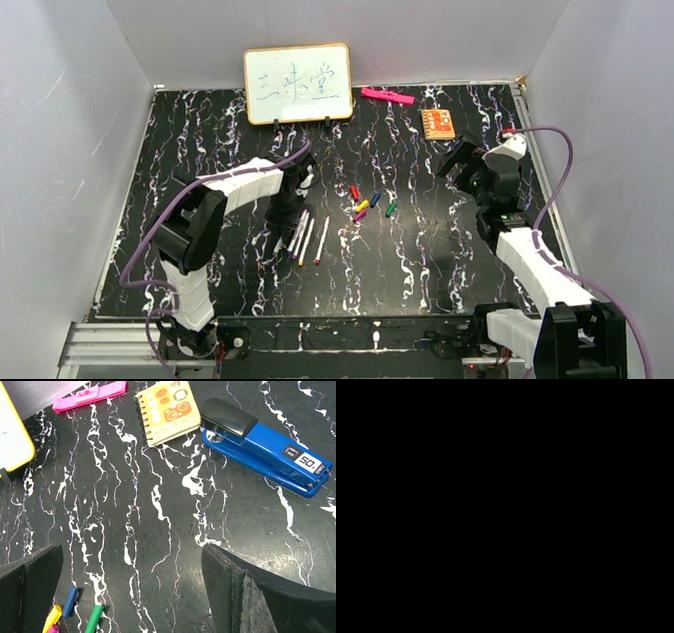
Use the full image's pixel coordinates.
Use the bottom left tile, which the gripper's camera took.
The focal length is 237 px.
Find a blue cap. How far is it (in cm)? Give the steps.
Pixel: (71, 600)
Edge pixels: (65, 618), (76, 586)
Apparent size = √((76 − 65)² + (618 − 586)²) = 34 px
Real size ≈ 4.4 cm
Depth = focal length × real size ÷ apparent size = 237 × 4.4 ÷ 34 = 30.7 cm
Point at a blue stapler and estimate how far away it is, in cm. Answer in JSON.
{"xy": [264, 447], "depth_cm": 23.6}
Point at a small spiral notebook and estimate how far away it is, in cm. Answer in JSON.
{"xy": [169, 408], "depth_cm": 34.2}
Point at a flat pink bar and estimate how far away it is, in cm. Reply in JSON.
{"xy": [91, 394], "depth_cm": 42.7}
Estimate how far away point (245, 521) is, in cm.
26.6
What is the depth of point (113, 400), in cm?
41.5
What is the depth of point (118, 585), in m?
0.311
